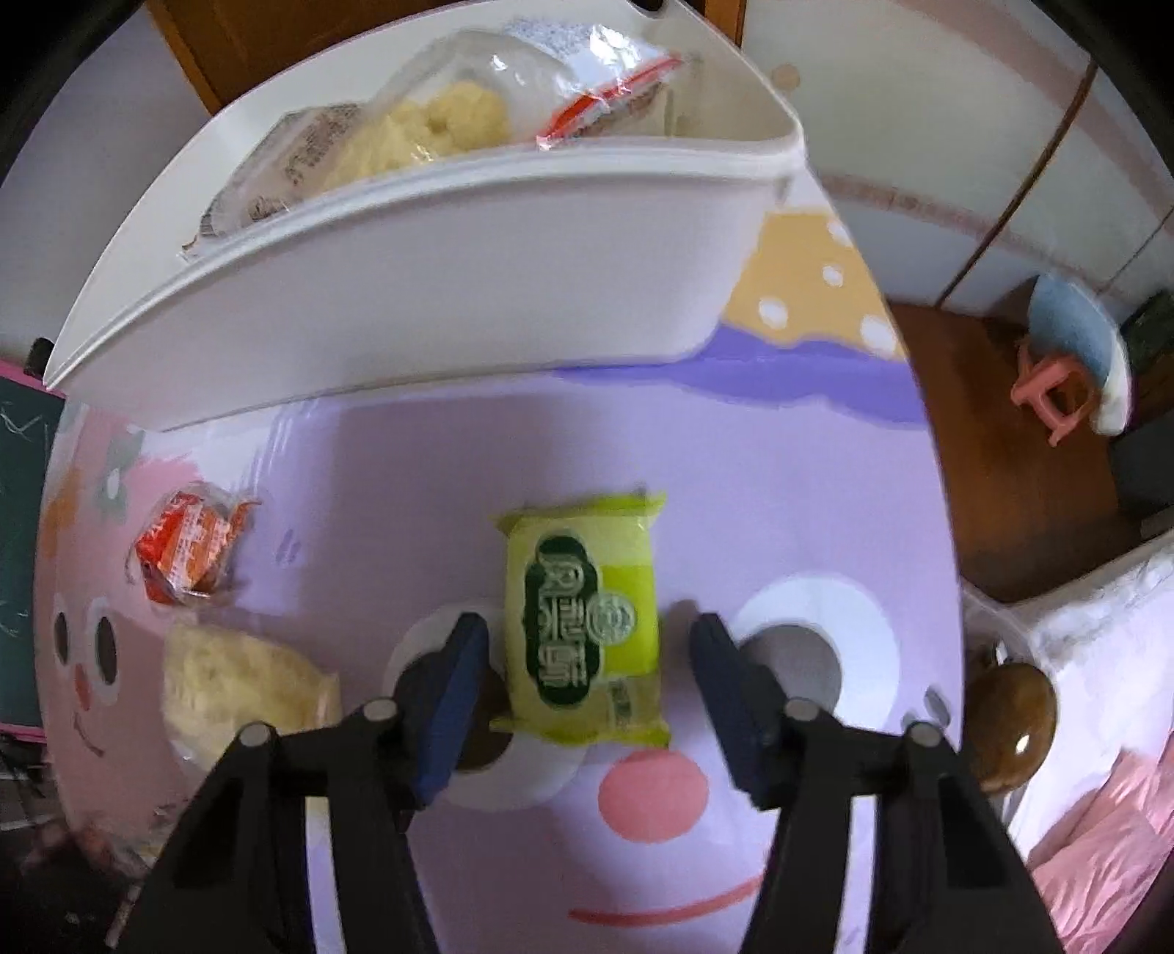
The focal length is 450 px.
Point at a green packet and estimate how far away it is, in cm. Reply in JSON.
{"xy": [580, 588], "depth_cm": 11.3}
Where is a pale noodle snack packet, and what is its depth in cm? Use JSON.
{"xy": [226, 680], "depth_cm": 10.2}
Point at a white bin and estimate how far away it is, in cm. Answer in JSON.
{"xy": [601, 249], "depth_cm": 8.9}
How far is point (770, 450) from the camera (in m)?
0.14
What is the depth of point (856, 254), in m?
0.16
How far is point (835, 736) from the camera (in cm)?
6.6
